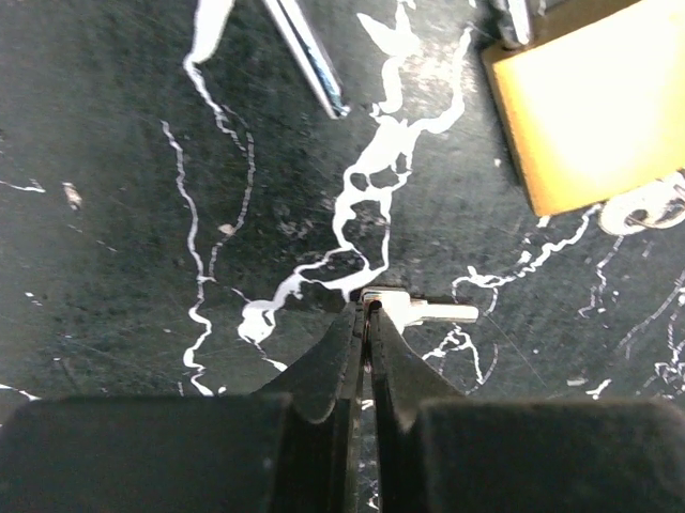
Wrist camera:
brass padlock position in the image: [628, 96]
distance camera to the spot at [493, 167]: 12.2 cm
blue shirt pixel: not visible
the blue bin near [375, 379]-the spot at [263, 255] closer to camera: not in frame
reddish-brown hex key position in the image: not visible
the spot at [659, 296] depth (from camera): 16.5 cm
